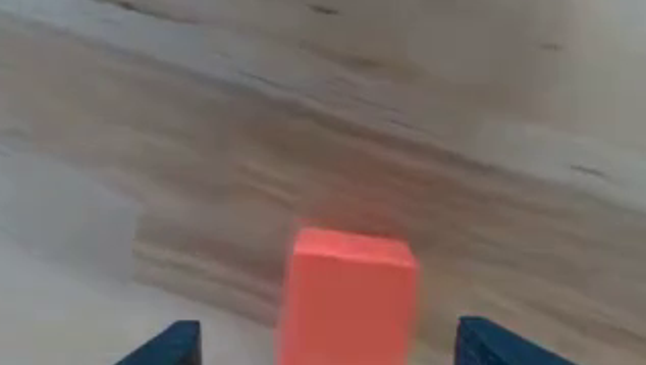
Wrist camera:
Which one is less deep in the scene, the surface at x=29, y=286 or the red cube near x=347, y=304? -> the red cube near x=347, y=304
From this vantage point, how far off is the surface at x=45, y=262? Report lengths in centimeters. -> 18 centimetres
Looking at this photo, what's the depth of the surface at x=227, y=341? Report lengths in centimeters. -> 18 centimetres
